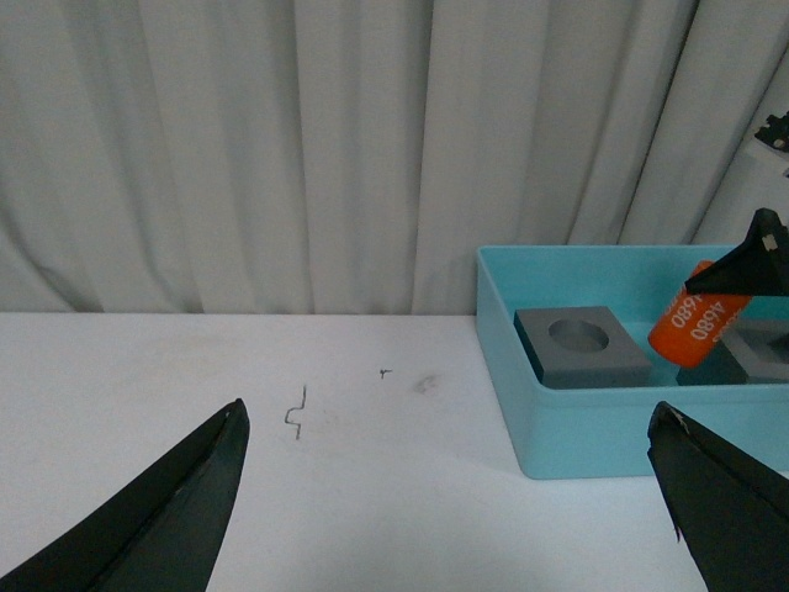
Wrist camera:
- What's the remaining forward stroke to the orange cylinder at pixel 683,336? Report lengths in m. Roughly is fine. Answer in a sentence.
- Projected onto the approach axis, the distance from the fingertips to the orange cylinder at pixel 683,336 comes to 0.25 m.
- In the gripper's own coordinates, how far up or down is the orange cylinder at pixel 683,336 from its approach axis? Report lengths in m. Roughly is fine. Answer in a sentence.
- In the gripper's frame, the vertical correction needed to align with the orange cylinder at pixel 683,336 is 0.15 m down.
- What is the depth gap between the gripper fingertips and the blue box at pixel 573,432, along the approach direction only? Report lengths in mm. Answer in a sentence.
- Looking down the gripper's axis, the fingertips are behind the blue box at pixel 573,432 by 185 mm.
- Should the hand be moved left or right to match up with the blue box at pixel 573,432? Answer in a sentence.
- To reach the blue box at pixel 573,432, the hand has to go right.
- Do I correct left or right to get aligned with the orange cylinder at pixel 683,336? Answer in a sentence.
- The lateral correction needed for the orange cylinder at pixel 683,336 is to the right.
